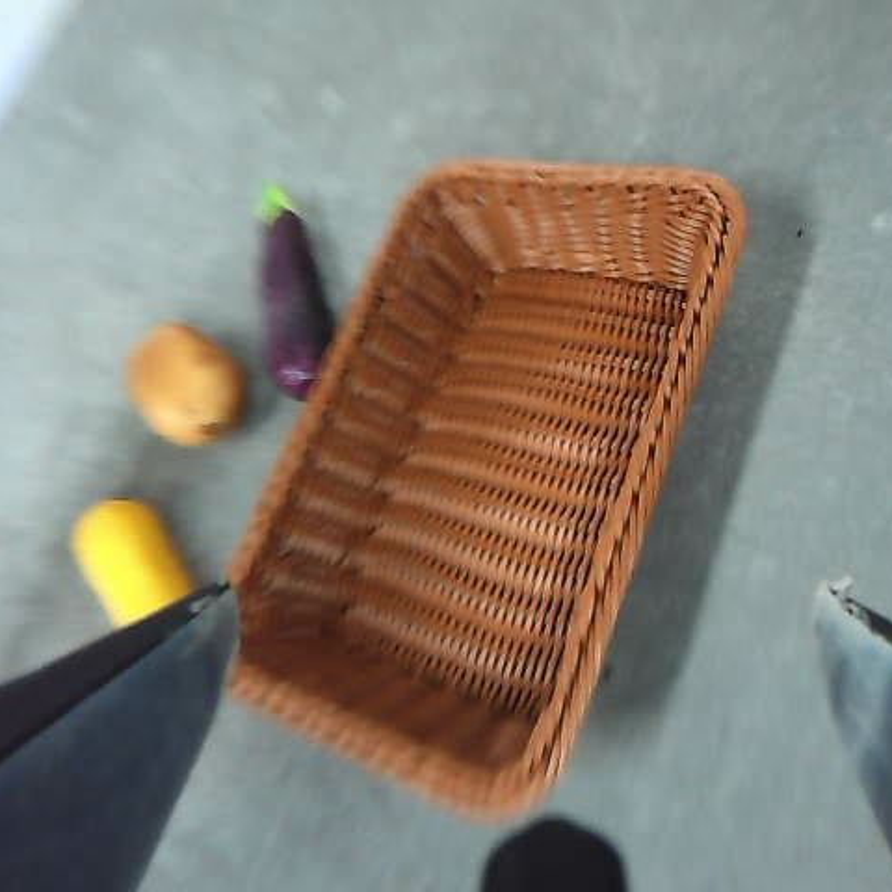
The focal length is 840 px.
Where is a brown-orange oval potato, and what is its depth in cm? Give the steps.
Pixel: (184, 380)
Edge pixels: (149, 427), (220, 345)
Span in the image = √((220 − 149)² + (427 − 345)²) = 108 px
Actual span ≈ 6.3 cm
Depth = focal length × actual span / span in the image = 840 × 6.3 / 108 = 49.0 cm
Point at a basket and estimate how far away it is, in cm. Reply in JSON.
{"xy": [432, 565], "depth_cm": 41.9}
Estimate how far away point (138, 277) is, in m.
0.615
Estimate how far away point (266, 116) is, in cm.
62.7
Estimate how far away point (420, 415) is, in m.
0.453
